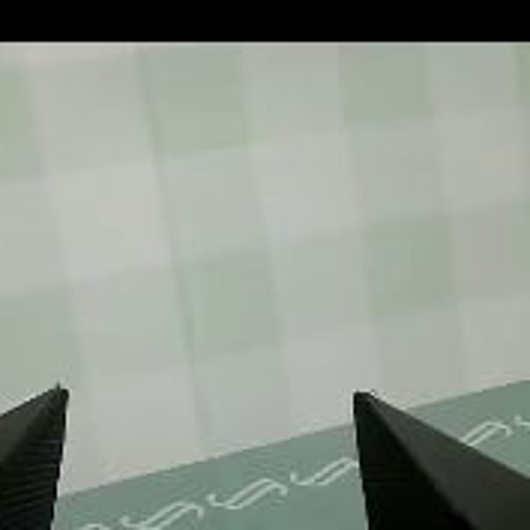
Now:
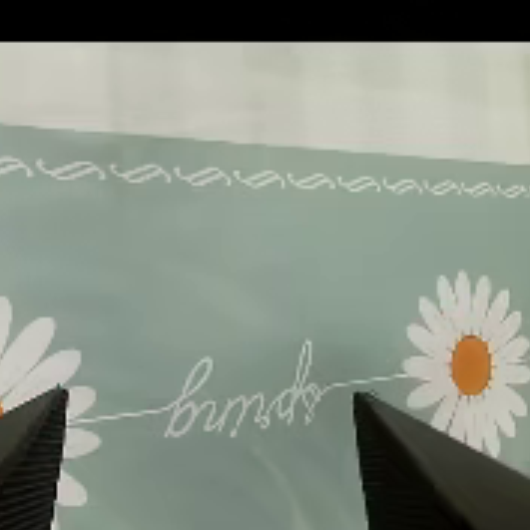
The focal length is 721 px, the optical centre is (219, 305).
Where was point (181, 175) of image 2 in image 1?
[298, 481]
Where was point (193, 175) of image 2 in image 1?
[314, 476]
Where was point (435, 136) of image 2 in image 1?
out of view
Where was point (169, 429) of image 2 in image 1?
out of view
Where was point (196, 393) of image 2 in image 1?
out of view
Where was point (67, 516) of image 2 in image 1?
out of view
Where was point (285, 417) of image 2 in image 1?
out of view
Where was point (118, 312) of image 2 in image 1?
out of view
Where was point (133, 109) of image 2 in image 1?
[231, 421]
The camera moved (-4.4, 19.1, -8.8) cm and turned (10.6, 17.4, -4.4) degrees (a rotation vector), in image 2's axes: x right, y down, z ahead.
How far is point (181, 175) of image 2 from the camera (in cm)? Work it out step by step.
Same point in image 1: (298, 481)
Lens distortion: small
Corrected for the turn = (298, 481) rotated by (-10.6, -17.4, 4.4) degrees = (54, 633)
Disparity in y = 633 − 175 = 458 px
Pixels from centre = 633 − 305 = 328 px
Depth = (focal length × move down − pixels from centre × move ahead) / disparity = (721 × 19.1 − 328 × (-8.8)) / 458 = (13771.1 − (-2886.4)) / 458 = 16657.5 / 458 = 36.4 cm
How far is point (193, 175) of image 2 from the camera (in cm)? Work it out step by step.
Same point in image 1: (314, 476)
Lens distortion: small
Corrected for the turn = (314, 476) rotated by (-10.6, -17.4, 4.4) degrees = (72, 627)
Disparity in y = 627 − 175 = 452 px
Pixels from centre = 627 − 305 = 322 px
Depth = (focal length × move down − pixels from centre × move ahead) / disparity = (721 × 19.1 − 322 × (-8.8)) / 452 = (13771.1 − (-2833.6)) / 452 = 16604.7 / 452 = 36.7 cm
